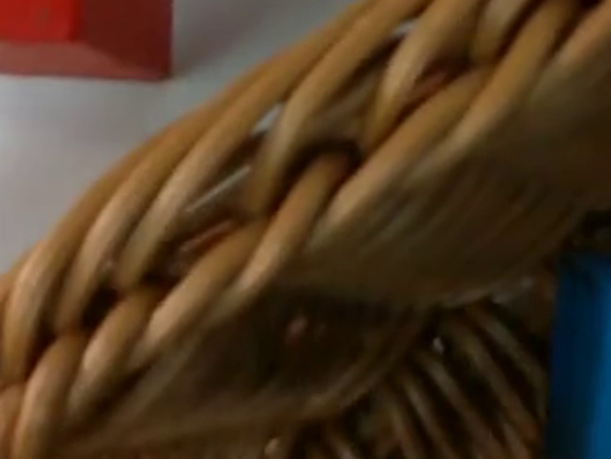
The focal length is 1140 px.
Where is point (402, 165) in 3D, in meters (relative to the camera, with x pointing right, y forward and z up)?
(0.008, 0.094, 0.005)

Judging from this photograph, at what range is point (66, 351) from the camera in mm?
97

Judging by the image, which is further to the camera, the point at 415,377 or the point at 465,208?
the point at 415,377

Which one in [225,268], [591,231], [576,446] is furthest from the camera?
[591,231]

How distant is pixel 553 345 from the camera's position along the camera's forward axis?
13.7 centimetres

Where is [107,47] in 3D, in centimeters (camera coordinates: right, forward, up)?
(-2.1, 12.4, 1.9)

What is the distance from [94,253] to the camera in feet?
0.317

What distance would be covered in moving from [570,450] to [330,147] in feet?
0.149

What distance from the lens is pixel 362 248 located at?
4.19 inches

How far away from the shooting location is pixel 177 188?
9.6 cm

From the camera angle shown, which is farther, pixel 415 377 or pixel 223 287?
pixel 415 377

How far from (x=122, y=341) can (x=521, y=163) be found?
44 mm

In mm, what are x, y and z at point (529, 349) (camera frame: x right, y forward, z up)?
(28, 141, -15)

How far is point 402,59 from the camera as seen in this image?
95mm

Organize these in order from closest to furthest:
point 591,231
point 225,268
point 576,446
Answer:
1. point 225,268
2. point 576,446
3. point 591,231

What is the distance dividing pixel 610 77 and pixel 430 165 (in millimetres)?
22

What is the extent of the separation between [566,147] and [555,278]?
1.08 inches

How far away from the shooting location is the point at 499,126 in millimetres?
96

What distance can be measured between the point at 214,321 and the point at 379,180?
0.019 meters

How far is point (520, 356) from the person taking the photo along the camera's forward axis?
0.140 meters

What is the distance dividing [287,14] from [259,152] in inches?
2.43

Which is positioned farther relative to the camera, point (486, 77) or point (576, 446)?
point (576, 446)

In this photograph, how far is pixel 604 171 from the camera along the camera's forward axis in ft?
0.414
